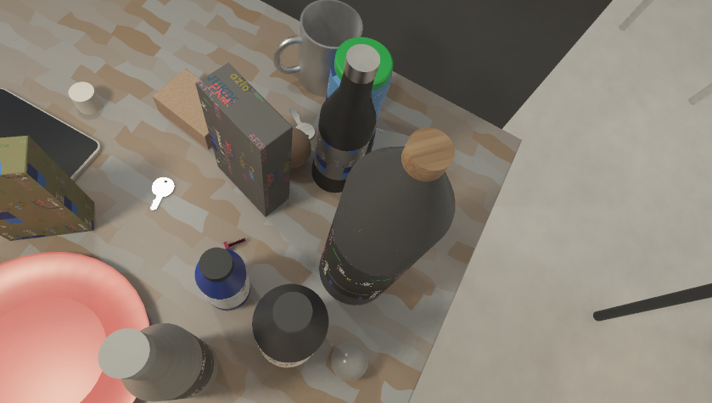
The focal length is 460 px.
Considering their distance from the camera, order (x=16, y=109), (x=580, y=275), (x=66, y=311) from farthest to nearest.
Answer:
(x=580, y=275) > (x=16, y=109) > (x=66, y=311)

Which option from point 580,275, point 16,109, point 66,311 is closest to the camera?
point 66,311

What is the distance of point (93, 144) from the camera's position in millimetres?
567

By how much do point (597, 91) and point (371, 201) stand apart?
1633 mm

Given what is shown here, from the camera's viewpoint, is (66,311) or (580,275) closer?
(66,311)

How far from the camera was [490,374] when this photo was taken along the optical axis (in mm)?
1224

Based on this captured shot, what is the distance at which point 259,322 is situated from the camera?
15.24 inches

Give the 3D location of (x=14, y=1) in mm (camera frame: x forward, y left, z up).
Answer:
(635, 470, 276)

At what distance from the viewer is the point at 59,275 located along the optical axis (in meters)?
0.502

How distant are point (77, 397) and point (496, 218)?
1180 millimetres

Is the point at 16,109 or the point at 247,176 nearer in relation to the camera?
the point at 247,176

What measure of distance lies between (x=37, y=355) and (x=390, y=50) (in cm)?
76.9

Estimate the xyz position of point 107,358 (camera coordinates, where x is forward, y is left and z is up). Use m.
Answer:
(0.284, 0.153, -0.097)

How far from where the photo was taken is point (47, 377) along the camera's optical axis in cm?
47.2

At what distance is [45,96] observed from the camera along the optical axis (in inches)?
23.23

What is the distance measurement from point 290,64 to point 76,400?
48.6cm

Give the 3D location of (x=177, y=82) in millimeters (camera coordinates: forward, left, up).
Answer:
(586, 227, 151)

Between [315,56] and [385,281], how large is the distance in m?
0.308

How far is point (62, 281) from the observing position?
19.77 inches

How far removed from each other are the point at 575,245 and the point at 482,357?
18.47 inches

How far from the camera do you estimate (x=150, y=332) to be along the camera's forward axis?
13.90 inches

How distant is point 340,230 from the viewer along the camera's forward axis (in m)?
0.380
